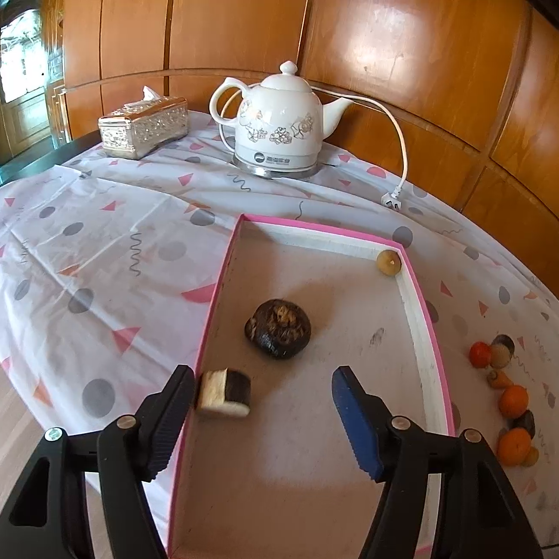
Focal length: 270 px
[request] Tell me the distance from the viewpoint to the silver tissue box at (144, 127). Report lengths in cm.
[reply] 38.5 centimetres.
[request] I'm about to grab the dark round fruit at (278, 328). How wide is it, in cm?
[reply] 4.6 centimetres.
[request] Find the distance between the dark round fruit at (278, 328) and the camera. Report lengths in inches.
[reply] 7.4 inches.
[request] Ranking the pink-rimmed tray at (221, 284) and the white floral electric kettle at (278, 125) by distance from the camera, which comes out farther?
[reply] The white floral electric kettle.
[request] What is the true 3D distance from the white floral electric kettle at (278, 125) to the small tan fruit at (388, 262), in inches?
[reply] 9.9 inches.
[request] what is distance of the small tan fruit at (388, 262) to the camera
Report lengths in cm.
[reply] 26.0 centimetres.
